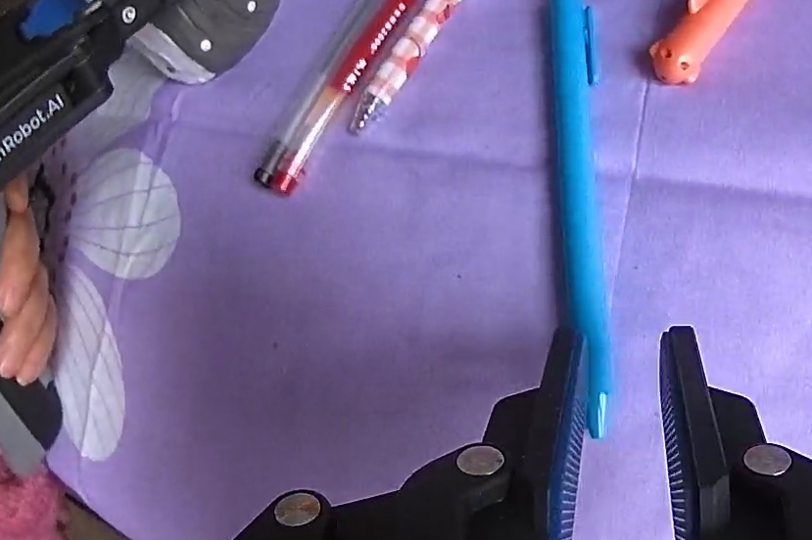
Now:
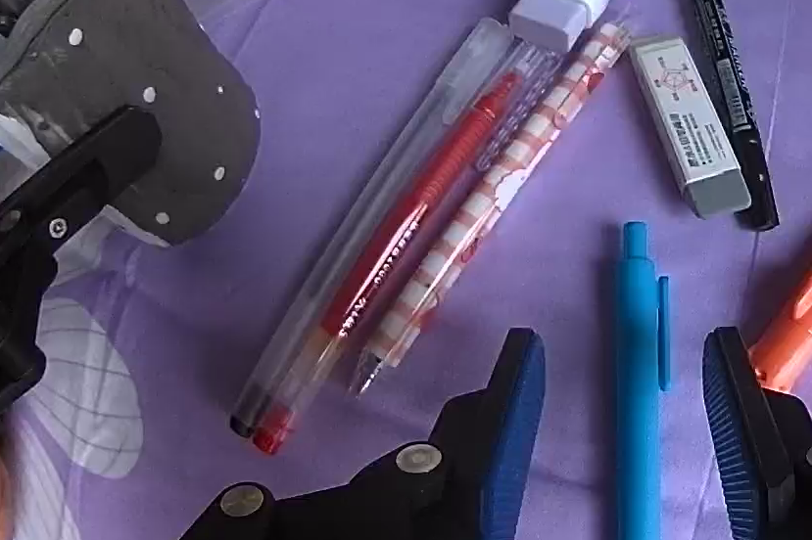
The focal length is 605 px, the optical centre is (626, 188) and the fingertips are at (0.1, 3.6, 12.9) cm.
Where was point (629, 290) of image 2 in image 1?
[561, 15]
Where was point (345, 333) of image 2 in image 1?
[349, 87]
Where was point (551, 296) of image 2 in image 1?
[506, 36]
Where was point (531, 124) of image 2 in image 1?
out of view
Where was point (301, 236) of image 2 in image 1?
[314, 40]
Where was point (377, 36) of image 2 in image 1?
out of view
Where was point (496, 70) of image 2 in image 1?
out of view
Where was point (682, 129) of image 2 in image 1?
out of view
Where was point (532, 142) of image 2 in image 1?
out of view
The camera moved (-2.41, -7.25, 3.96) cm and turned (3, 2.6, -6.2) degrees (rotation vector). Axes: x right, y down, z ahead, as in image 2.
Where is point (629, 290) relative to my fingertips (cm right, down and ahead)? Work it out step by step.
Same point in image 1: (561, 15)
Lens distortion: small
Without the rotation = (561, 15) rotated by (-3, -2.6, 6.2) degrees = (551, 41)
Disparity in y = 41 − 290 = -249 px
Pixels from centre = 41 − 188 = -147 px
Depth = (focal length × move down − pixels from centre × move ahead) ÷ disparity = (605 × (-7.25) − (-147) × 3.96) ÷ (-249) = (-4386.25 − (-582.12)) ÷ (-249) = -3804.13 ÷ (-249) = 15.3 cm
Right of the camera = (x − centre x) × depth ÷ focal length = (629 − 626) × 15.3 ÷ 605 = 0.1 cm
Down from the camera = (y − centre y) × depth ÷ focal length = (290 − 188) × 15.3 ÷ 605 = 2.6 cm
Offset = (right, down, depth) − fingertips = (0.1, 2.6, 15.3) − (0.1, 3.6, 12.9) = (0.0, -1.0, 2.4) cm
Is that point where the fingertips would close? no
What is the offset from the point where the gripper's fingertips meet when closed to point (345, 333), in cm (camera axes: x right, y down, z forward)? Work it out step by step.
Same point in image 1: (349, 87)
Lens distortion: too large to triangulate
Depth by eye ≈ 14.4 cm
Right of the camera ≈ -7.4 cm
Down from the camera ≈ 3.8 cm
Offset = (right, down, depth) − fingertips = (-7.4, 3.8, 14.4) − (0.1, 3.6, 12.9) = (-7.5, 0.2, 1.5) cm
Is that point where the fingertips would close? no
